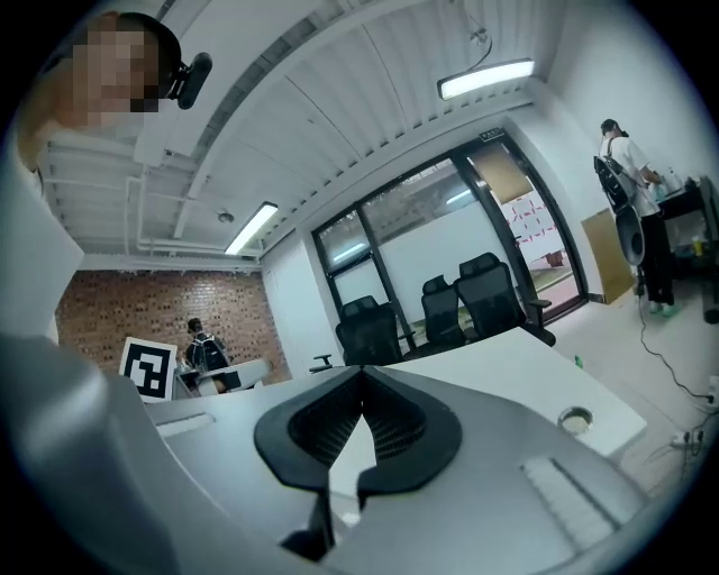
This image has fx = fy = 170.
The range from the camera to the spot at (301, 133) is 140 cm.
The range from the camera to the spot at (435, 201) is 213 cm.
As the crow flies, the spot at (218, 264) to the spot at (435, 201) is 368 cm.
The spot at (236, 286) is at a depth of 273 cm.
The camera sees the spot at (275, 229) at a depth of 292 cm.
